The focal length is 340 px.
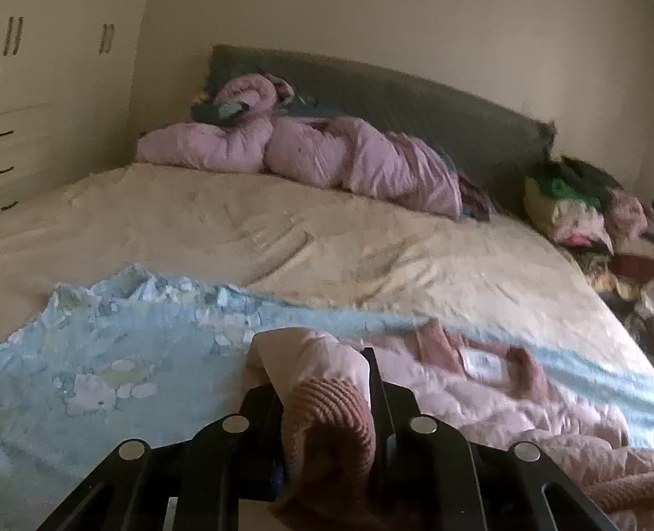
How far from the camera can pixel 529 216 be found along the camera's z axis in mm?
1684

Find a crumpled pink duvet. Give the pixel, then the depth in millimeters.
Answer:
[328, 153], 1263 millimeters

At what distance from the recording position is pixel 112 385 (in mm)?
328

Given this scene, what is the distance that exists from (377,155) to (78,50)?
193.8cm

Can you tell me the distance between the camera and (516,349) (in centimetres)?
50.9

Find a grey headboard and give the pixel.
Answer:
(417, 103)

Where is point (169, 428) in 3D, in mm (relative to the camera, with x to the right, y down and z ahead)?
(-168, 172, 303)

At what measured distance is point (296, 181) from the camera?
4.319 ft

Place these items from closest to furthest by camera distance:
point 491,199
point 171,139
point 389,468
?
point 389,468 → point 171,139 → point 491,199

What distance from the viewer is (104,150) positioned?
1986 mm

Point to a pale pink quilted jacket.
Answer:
[522, 402]

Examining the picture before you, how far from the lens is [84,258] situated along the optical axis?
553 mm

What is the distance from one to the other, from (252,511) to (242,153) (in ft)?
4.109

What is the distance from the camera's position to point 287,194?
45.53 inches

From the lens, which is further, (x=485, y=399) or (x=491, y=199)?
(x=491, y=199)

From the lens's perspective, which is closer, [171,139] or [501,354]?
[501,354]

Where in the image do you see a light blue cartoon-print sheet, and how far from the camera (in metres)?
(68,363), 0.329 metres

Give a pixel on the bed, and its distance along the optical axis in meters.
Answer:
[273, 225], 0.884 meters

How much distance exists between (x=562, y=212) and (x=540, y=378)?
1.348m

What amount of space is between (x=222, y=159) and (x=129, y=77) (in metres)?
1.625

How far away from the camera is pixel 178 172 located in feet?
3.884

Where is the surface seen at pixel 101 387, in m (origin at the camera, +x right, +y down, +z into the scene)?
(-0.268, 0.142, 0.320)
